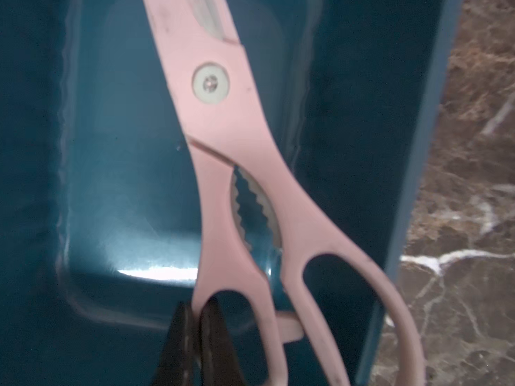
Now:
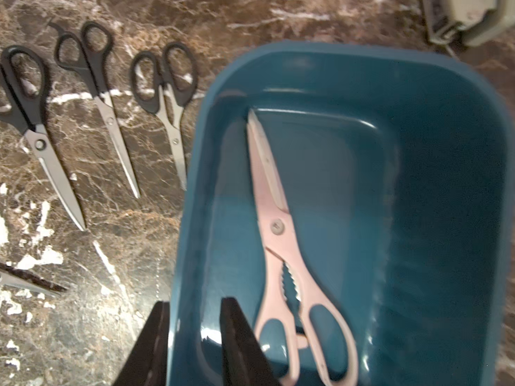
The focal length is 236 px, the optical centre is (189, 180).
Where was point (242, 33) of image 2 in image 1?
out of view
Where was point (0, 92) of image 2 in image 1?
out of view
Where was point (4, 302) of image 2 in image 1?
out of view
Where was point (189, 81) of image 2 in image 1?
out of view
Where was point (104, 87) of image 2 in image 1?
out of view
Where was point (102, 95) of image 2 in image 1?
out of view
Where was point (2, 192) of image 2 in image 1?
out of view
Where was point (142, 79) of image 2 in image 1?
out of view
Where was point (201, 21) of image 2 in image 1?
out of view
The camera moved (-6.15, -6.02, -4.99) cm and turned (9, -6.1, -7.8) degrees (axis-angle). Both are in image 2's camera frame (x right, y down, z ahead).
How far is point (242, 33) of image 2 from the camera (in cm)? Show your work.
Same point in image 1: out of view, so can't triangulate
Estimated depth: about 20.2 cm
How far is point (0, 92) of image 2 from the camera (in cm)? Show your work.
Same point in image 1: out of view, so can't triangulate
Estimated depth: about 22.8 cm
